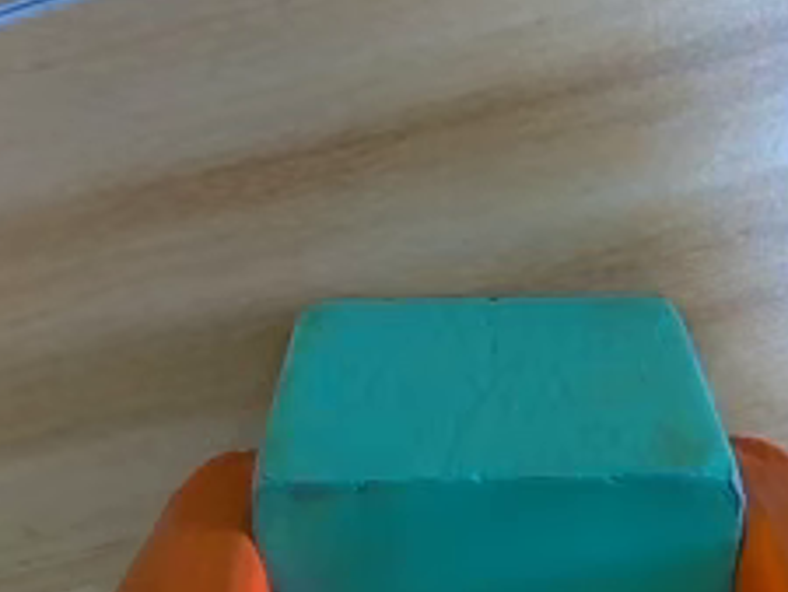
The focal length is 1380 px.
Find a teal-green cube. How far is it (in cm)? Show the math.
Position in the image: (495, 516)
Edge pixels: (272, 577), (734, 565)
Span in pixels = sqrt((734 - 272)**2 + (577 - 565)**2) = 462 px
True span ~ 3.9 cm
Distance = focal length * true span / span in pixels = 1380 * 3.9 / 462 = 11.6 cm
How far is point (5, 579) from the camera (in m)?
0.167
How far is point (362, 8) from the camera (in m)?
0.135
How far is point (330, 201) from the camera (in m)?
0.144
